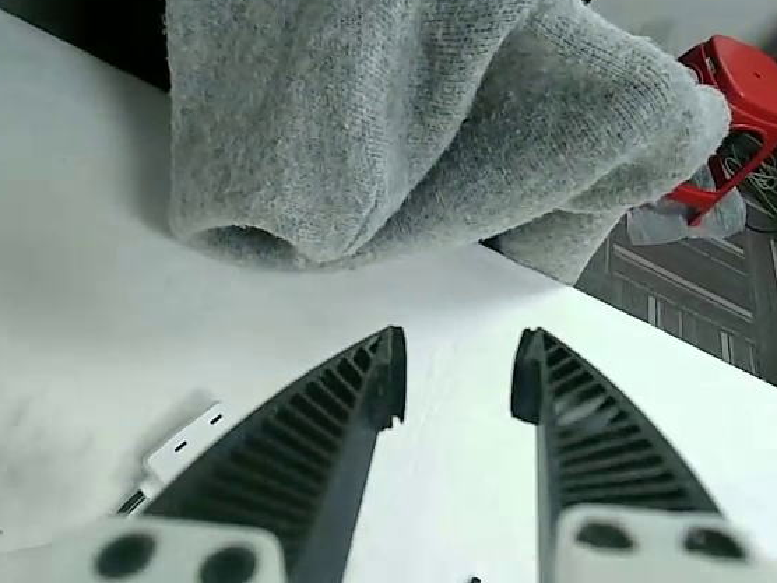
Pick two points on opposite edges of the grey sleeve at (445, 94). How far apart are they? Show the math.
Physical size ≈ 25.7 cm
Edge pixels: (171, 82), (727, 107)
Size in the image = sqrt((727 - 171)^2 + (107 - 82)^2) = 557 px
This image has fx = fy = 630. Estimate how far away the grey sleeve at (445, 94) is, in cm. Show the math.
Depth = focal length * physical size / size in the image = 630 * 25.7 / 557 = 29.1 cm
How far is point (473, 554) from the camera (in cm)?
38.6
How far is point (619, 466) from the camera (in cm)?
9.1
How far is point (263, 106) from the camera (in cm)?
27.1
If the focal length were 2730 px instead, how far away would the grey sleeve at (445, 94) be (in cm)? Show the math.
Depth = focal length * physical size / size in the image = 2730 * 25.7 / 557 = 126.0 cm
